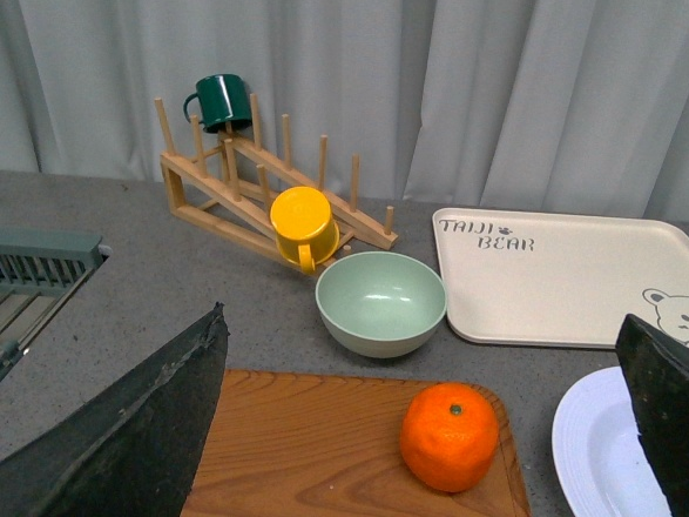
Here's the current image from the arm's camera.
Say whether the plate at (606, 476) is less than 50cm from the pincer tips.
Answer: yes
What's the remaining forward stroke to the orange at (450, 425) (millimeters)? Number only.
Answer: 143
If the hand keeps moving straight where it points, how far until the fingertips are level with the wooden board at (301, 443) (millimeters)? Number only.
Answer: 171
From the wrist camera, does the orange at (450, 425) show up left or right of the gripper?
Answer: right
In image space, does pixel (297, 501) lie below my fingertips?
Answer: yes
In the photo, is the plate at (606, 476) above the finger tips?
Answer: no
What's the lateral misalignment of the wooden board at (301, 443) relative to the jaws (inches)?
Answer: left by 2.8
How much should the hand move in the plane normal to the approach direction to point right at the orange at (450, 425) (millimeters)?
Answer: right by 43, down by 212
